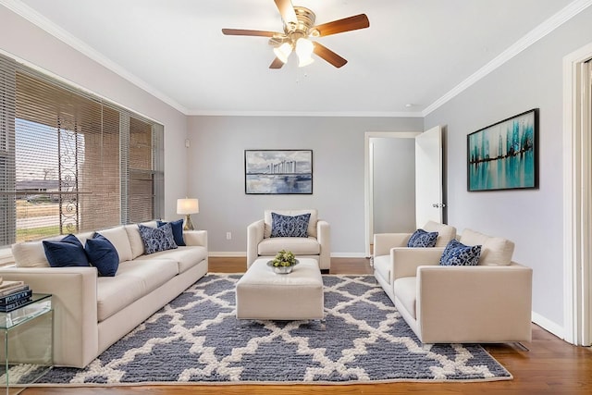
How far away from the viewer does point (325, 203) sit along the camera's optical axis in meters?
5.14

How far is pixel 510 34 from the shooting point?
8.49ft

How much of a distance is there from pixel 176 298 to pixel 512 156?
3.66 meters

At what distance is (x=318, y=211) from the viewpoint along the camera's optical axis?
515 centimetres

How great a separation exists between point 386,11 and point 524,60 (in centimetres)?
149

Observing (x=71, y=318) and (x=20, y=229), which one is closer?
(x=71, y=318)

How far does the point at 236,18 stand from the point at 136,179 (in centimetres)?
253

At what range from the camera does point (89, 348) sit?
6.24 ft

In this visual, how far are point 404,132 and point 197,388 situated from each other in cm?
477

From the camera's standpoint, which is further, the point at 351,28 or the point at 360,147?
the point at 360,147

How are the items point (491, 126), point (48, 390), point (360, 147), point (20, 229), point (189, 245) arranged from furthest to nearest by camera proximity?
point (360, 147), point (189, 245), point (491, 126), point (20, 229), point (48, 390)

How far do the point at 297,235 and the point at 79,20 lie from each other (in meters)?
3.33

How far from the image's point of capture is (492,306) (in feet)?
6.73

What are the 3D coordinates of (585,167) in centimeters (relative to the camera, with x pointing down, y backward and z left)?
(-22, -217, -213)

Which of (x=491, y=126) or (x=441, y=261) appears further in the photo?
(x=491, y=126)

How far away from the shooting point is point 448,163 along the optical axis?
4.27m

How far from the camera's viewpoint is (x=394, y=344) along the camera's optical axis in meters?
2.16

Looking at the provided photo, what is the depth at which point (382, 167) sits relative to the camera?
645 cm

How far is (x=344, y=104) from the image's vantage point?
15.3 ft

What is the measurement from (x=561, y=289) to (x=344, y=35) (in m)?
2.72

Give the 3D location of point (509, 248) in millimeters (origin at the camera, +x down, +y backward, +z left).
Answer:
(370, -2148, -1551)

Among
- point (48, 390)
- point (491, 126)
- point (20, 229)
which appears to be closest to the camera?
point (48, 390)

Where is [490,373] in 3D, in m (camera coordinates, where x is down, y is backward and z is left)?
(1.09, -1.83, -1.20)
